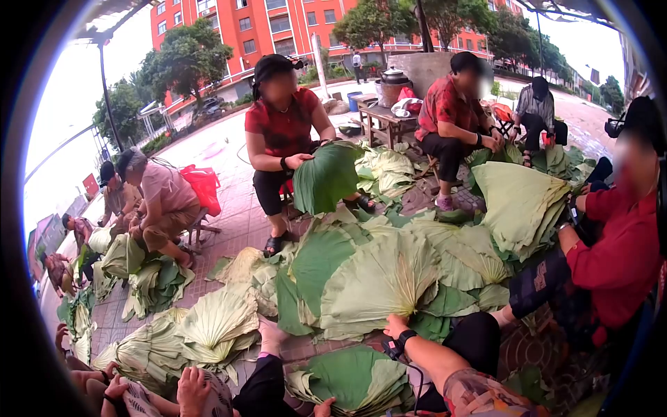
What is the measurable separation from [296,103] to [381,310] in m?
1.002

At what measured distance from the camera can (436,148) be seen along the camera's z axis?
1065mm

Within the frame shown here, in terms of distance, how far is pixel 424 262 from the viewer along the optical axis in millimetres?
803

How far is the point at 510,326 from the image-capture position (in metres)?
0.567

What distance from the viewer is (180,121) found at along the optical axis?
527.1cm

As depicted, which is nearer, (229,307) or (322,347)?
(322,347)

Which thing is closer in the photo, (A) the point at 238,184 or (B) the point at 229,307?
(B) the point at 229,307

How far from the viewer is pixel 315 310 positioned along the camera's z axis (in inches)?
31.22

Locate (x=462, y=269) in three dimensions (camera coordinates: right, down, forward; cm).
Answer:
(47.8, 26.1, 78.2)

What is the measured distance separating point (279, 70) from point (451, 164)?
930 mm

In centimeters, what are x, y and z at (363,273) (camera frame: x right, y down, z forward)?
(5.8, 26.6, 82.8)

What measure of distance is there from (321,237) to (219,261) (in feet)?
2.311

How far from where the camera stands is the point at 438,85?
96.7 cm

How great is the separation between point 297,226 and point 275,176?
0.442 m

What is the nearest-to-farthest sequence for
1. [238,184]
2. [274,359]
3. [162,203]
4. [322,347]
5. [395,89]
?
[274,359], [322,347], [162,203], [395,89], [238,184]

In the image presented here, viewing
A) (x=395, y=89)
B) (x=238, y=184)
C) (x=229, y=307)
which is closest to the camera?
(x=229, y=307)

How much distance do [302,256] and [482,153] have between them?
103.7 centimetres

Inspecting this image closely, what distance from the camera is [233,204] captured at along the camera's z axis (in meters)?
1.649

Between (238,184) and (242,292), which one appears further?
(238,184)

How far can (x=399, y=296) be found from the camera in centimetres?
72.9

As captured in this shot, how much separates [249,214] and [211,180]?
396 mm

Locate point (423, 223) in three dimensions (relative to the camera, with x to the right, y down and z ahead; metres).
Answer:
(0.350, 0.076, 0.954)

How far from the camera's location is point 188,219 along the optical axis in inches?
42.94
